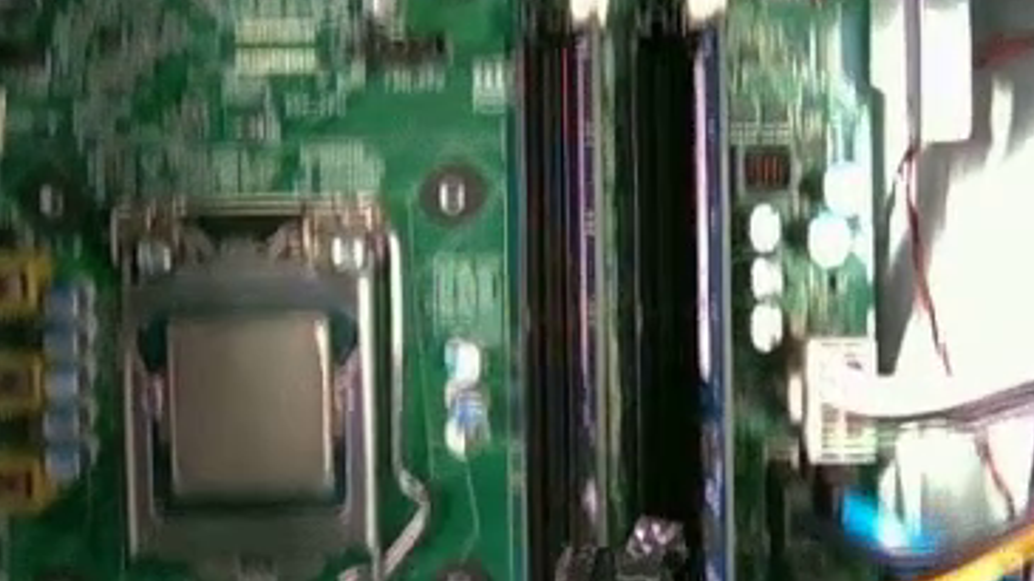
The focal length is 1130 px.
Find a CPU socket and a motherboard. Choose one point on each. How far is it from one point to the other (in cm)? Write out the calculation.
CPU socket: pixel (256, 301), depth ≈ 20.7 cm
Motherboard: pixel (80, 386), depth ≈ 20.7 cm
Offset in the image plane ≈ 3.6 cm
Depth offset = 20.7 − 20.7 = 0.0 cm
Distance = √(offset in the image plane² + depth offset²) = √(3.6² + 0.0²) = 3.6 cm
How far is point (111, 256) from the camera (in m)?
0.208
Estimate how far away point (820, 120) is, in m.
0.214
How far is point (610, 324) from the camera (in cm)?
20.9
